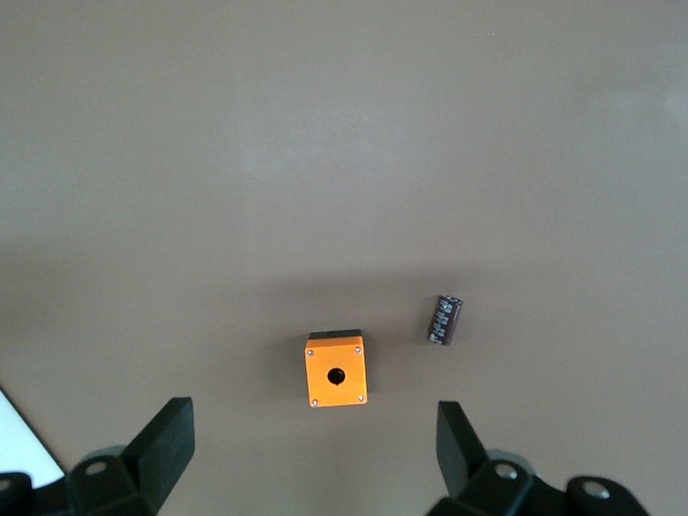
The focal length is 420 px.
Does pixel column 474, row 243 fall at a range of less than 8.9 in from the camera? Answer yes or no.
no
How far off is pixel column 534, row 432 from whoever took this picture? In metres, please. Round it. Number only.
0.59
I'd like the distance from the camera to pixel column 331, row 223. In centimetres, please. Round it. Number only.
55
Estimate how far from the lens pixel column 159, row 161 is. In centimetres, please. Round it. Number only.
54
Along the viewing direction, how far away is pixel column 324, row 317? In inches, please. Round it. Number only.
22
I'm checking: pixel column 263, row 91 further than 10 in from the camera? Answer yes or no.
yes
